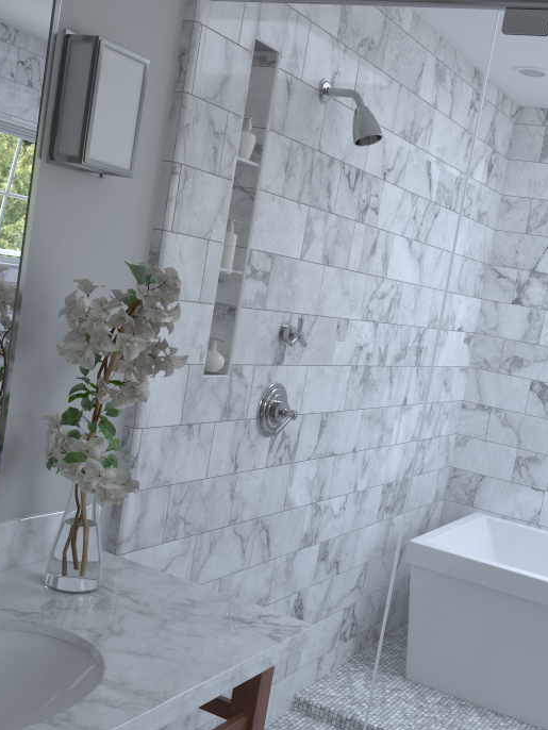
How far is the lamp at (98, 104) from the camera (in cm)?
197.1
